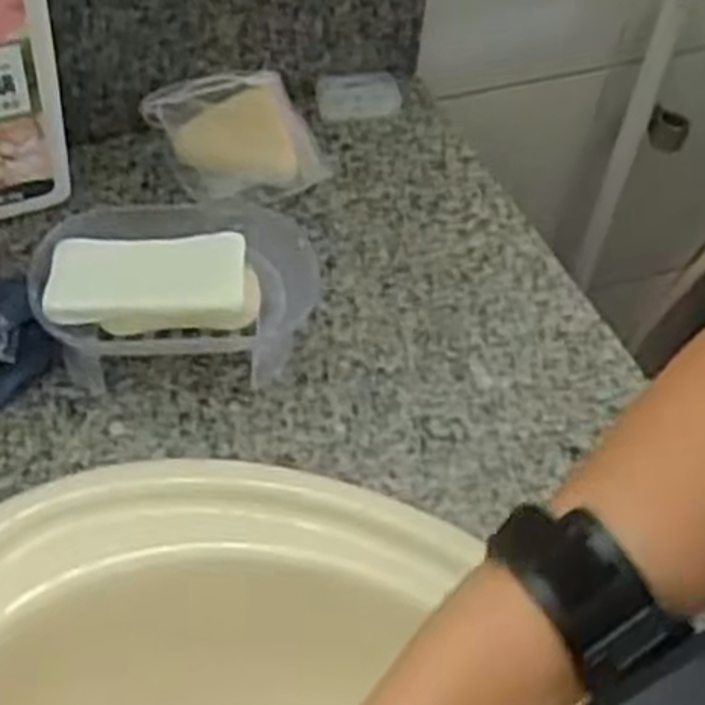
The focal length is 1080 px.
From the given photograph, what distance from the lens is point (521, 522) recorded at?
0.402 m

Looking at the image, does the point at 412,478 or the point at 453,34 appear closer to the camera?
the point at 412,478

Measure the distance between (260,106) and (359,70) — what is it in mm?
83

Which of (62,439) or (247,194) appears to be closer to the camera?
(62,439)

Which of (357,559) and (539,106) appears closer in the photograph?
(357,559)

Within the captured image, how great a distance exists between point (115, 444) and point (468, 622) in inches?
9.77

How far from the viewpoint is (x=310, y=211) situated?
68.0 centimetres

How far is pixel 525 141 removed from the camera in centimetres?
92.1

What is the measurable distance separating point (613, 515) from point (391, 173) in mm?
362

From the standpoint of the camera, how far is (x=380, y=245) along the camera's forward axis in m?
0.670

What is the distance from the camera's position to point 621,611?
38.8cm

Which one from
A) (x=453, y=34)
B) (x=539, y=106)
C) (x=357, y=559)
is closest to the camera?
(x=357, y=559)

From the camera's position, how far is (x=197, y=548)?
0.527m

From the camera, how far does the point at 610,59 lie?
0.879 m

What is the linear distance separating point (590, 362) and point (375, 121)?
0.227 m

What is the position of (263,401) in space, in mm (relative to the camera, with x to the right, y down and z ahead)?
(-49, 27, 593)

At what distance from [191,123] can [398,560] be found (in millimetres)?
311

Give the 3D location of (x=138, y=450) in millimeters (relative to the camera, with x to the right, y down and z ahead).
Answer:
(-113, 51, 568)

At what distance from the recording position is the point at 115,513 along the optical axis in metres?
0.527

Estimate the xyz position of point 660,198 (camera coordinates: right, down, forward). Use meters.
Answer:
(0.292, -0.147, 1.046)

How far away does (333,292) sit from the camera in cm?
64.5

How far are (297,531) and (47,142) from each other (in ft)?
0.904

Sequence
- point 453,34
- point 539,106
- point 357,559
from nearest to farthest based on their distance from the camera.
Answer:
point 357,559 < point 453,34 < point 539,106
